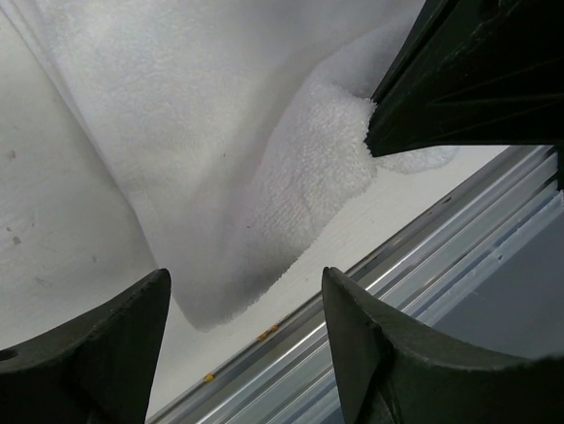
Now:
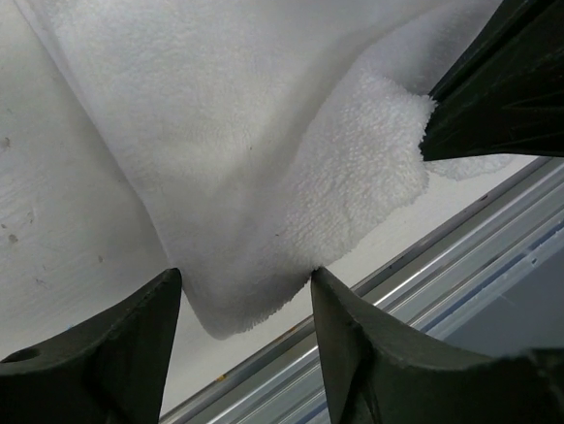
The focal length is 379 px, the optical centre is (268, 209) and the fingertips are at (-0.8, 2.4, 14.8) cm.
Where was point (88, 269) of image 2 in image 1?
[84, 268]
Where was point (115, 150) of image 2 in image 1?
[106, 158]
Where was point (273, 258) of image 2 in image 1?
[246, 248]
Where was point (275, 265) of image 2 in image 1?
[248, 254]
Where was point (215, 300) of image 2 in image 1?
[199, 295]
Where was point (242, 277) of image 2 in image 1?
[222, 266]
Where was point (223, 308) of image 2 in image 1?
[206, 302]
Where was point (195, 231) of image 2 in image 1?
[179, 230]
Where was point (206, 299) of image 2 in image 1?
[191, 294]
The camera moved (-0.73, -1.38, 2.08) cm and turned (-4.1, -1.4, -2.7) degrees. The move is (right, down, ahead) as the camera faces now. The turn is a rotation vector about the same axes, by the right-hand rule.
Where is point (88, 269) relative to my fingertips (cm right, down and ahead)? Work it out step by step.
Same point in image 1: (84, 268)
Lens distortion: small
With the camera's turn undone = (84, 268) rotated by (4.1, 1.4, 2.7) degrees = (95, 232)
Shift in y = 232 - 269 = -37 px
Pixels from centre = 232 - 209 = 23 px
Depth = (focal length × move down - pixels from centre × move ahead) / shift = (379 × (-1.38) - 23 × 2.08) / (-37) = (-523.02 - 47.84) / (-37) = -570.86 / (-37) = 15.4 cm
Right of the camera = (x - centre x) × depth / focal length = (88 - 268) × 15.4 / 379 = -7.3 cm
Down from the camera = (y - centre y) × depth / focal length = (269 - 209) × 15.4 / 379 = 2.4 cm
From the fingertips = (right, down, depth) - fingertips = (-7.3, 2.4, 15.4) - (-0.8, 2.4, 14.8) = (-6.5, 0.0, 0.6) cm
Between the fingers? no
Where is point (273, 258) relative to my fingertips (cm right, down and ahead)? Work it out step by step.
Same point in image 1: (246, 248)
Lens distortion: small
With the camera's turn undone = (246, 248) rotated by (4.1, 1.4, 2.7) degrees = (254, 220)
Shift in y = 220 - 258 = -38 px
Pixels from centre = 220 - 209 = 11 px
Depth = (focal length × move down - pixels from centre × move ahead) / shift = (379 × (-1.38) - 11 × 2.08) / (-38) = (-523.02 - 22.88) / (-38) = -545.9 / (-38) = 14.4 cm
Right of the camera = (x - centre x) × depth / focal length = (273 - 268) × 14.4 / 379 = 0.2 cm
Down from the camera = (y - centre y) × depth / focal length = (258 - 209) × 14.4 / 379 = 1.9 cm
From the fingertips = (right, down, depth) - fingertips = (0.2, 1.9, 14.4) - (-0.8, 2.4, 14.8) = (1.0, -0.5, -0.4) cm
Between the fingers? yes
